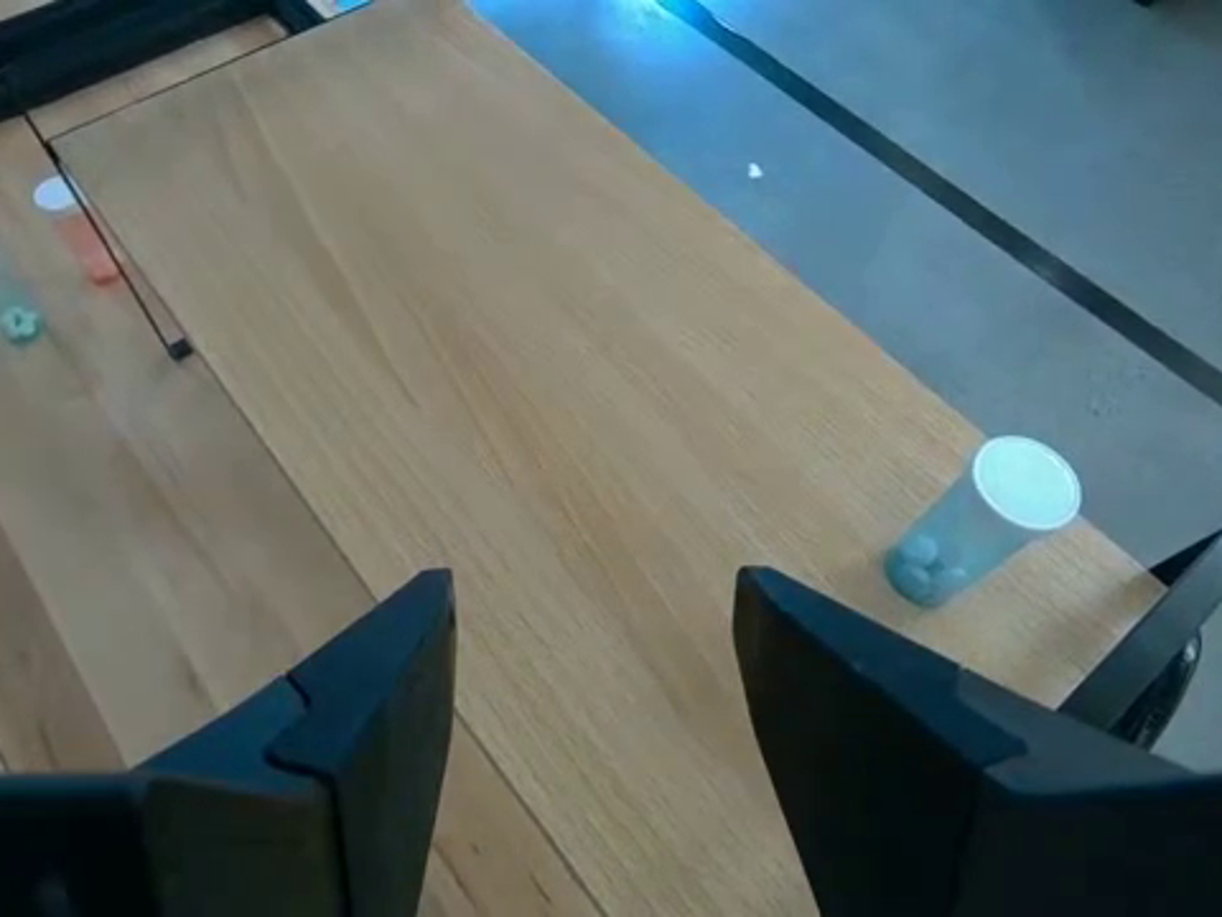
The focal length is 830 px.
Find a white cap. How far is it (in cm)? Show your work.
Location: (1027, 482)
Edges: (985, 442), (1066, 523)
Apparent size = √((1066 − 985)² + (523 − 442)²) = 115 px
Physical size ≈ 2.6 cm
Distance from the camera = focal length × physical size / apparent size = 830 × 2.6 / 115 = 18.8 cm
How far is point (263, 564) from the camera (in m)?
0.41
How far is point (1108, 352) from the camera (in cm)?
152.7
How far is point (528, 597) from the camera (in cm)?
25.0
